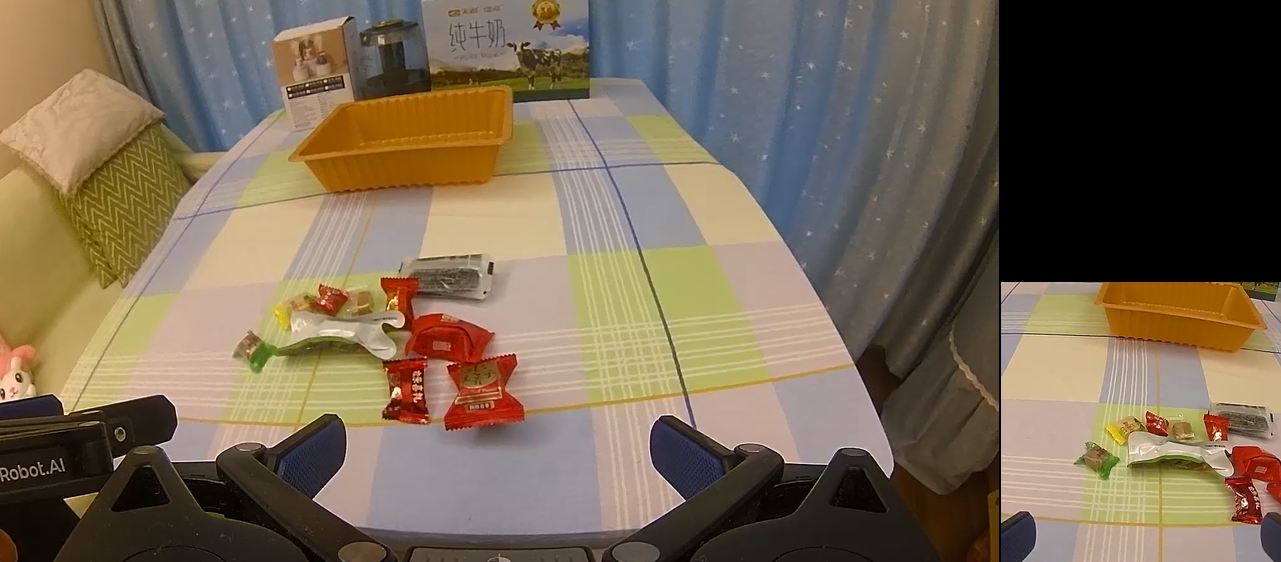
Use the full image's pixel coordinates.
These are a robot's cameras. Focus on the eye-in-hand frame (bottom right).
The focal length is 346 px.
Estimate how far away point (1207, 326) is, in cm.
51.3
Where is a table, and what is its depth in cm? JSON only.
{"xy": [1047, 379], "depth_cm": 46.0}
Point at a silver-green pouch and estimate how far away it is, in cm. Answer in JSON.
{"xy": [1179, 457], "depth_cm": 35.3}
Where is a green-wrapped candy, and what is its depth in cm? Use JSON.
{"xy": [1096, 459], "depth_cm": 34.8}
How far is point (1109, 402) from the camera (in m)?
0.44
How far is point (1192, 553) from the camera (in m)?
0.30
